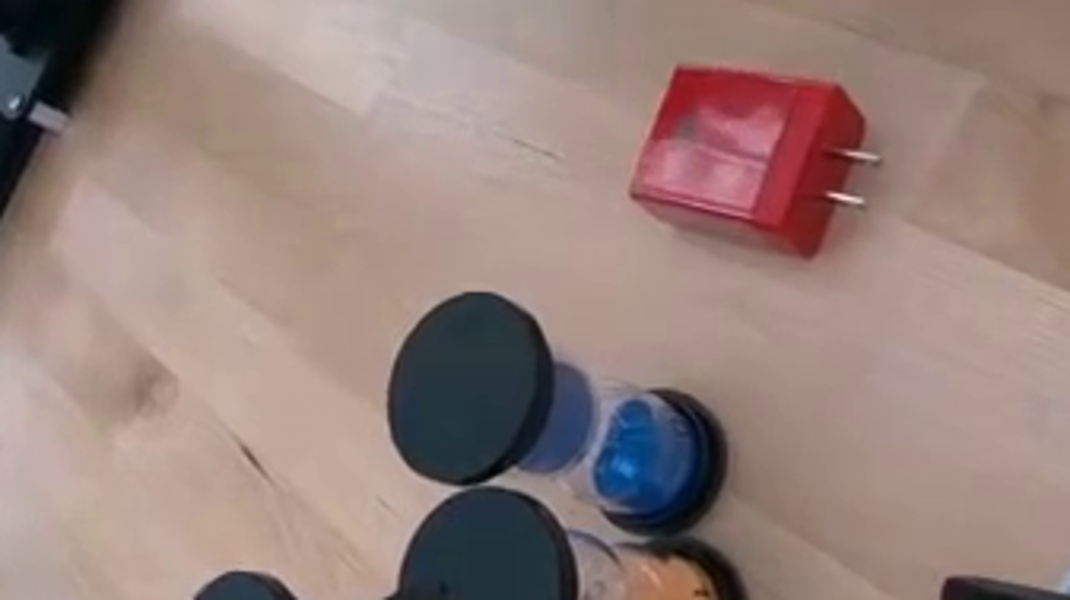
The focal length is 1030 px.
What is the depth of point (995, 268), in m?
0.281
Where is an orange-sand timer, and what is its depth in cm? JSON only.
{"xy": [547, 588], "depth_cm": 21.8}
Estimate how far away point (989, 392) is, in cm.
27.5
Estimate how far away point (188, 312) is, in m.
0.469
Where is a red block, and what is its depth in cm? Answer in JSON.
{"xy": [738, 166], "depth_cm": 29.7}
